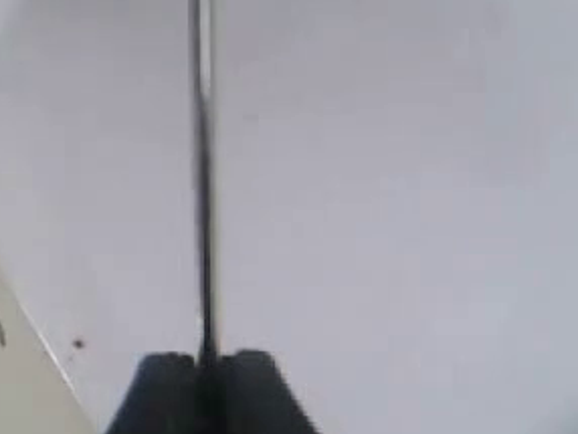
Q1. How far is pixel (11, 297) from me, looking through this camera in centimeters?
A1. Around 23.6cm.

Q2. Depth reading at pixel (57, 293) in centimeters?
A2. Around 22.4cm.

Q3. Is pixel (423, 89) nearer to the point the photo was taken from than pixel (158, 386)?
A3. No.

